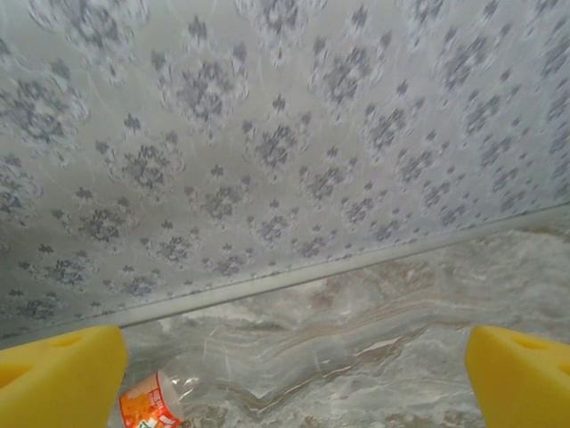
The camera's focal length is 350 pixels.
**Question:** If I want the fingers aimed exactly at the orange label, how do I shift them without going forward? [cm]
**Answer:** left 14.5 centimeters, down 24.4 centimeters

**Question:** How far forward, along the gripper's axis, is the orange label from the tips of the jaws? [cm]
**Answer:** 15.3 centimeters

